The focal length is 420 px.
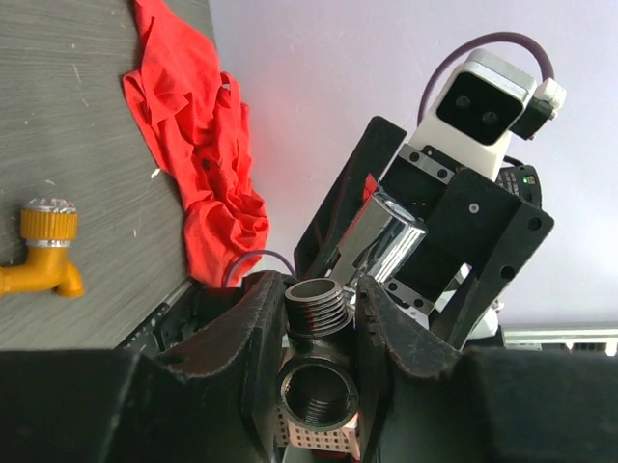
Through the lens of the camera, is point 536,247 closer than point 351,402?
No

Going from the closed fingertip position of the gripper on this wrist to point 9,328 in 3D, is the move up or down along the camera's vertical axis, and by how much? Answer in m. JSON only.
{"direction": "down", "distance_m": 0.053}

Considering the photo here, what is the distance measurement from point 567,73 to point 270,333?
30.83 inches

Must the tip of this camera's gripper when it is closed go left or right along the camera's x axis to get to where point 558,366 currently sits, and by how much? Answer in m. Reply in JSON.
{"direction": "right", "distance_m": 0.018}

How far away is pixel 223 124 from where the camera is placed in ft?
2.066

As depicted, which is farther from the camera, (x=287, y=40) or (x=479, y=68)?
(x=287, y=40)

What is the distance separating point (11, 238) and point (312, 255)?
9.29 inches

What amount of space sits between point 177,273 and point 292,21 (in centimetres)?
46.7

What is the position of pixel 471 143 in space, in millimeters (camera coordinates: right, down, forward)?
(101, -55, 255)

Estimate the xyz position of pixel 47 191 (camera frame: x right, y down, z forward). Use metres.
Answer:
(-0.220, -0.034, 0.356)

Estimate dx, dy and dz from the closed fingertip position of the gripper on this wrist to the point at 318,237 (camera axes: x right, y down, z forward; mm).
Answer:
(4, -15, 105)

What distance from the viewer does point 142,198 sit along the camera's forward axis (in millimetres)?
490

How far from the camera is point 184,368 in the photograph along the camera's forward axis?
0.070 metres

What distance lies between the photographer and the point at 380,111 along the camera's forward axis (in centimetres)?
74.4

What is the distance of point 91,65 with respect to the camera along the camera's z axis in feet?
1.364

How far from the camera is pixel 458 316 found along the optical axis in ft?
0.687

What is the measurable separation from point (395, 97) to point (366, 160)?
548 millimetres

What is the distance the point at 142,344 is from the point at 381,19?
0.614m

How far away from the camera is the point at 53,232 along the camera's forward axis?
319 mm

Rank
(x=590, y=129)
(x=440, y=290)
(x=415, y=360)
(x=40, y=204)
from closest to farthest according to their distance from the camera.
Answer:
(x=415, y=360) → (x=440, y=290) → (x=40, y=204) → (x=590, y=129)

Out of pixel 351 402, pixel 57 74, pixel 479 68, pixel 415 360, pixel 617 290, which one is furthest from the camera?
pixel 617 290

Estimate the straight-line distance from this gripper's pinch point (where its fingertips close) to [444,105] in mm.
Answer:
158

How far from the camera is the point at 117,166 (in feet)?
1.473

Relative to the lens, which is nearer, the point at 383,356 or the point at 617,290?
the point at 383,356

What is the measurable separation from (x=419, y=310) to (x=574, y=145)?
2.075 feet

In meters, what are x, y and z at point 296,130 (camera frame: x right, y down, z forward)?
(-0.022, -0.187, 0.777)

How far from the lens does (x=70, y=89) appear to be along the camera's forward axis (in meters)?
0.389
